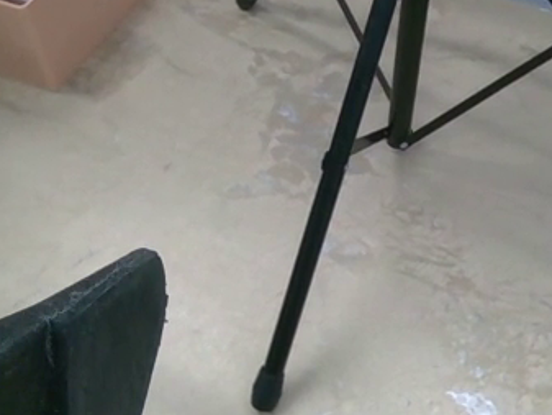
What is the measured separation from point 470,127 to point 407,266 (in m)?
0.150

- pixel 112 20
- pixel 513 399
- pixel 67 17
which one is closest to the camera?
pixel 513 399

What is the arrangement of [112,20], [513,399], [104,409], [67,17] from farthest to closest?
[112,20]
[67,17]
[513,399]
[104,409]

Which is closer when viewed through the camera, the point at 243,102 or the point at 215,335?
the point at 215,335

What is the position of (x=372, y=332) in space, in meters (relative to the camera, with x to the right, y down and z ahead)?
(0.066, 0.084, 0.478)

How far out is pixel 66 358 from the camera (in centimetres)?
10.8

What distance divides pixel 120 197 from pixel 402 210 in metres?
0.213

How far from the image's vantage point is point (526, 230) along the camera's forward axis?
0.518 m

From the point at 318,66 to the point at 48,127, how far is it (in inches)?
9.05

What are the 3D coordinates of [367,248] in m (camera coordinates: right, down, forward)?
(0.068, 0.030, 0.517)

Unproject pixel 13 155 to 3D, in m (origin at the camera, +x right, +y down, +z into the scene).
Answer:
(-0.201, -0.041, 0.588)

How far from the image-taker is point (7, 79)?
63.9 cm

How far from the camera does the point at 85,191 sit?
0.563m

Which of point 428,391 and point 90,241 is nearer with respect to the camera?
point 428,391

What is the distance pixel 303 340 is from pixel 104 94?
0.285m

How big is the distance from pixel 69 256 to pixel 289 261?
0.155 metres

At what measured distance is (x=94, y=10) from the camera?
2.088ft

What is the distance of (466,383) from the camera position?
0.451 metres

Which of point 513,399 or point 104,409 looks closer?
point 104,409

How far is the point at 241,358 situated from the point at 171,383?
0.046 metres

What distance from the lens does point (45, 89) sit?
62.9cm

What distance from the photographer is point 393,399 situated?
0.449 meters

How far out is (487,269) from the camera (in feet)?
1.643
